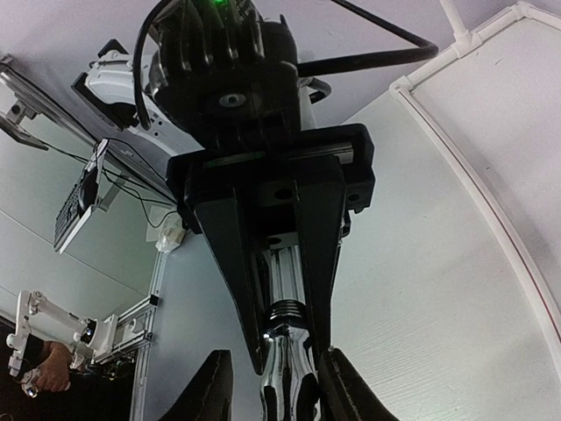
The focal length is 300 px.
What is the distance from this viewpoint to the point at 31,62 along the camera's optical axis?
533mm

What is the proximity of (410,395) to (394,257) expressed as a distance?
191 mm

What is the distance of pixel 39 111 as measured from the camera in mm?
588

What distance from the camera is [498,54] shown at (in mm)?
424

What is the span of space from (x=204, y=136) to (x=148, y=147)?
2.336 ft

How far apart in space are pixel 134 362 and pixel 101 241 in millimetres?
1054

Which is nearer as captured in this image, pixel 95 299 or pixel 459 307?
pixel 459 307

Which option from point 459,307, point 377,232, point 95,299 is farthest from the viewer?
point 95,299

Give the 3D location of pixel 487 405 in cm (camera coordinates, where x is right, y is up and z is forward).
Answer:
(21.9, -19.9, 21.0)

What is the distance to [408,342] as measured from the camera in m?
0.319

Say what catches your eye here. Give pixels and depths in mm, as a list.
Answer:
- faucet (288, 378): 90 mm

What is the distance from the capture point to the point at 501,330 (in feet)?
0.800

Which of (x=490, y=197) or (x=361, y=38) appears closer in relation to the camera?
(x=490, y=197)

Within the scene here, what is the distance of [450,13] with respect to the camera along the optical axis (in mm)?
436

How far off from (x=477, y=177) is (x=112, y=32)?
2.437 feet

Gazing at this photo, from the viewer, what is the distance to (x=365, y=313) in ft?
1.264

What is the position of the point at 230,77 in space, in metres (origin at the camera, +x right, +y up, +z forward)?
(-0.010, 0.030, 0.063)

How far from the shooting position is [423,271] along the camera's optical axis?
35.7cm
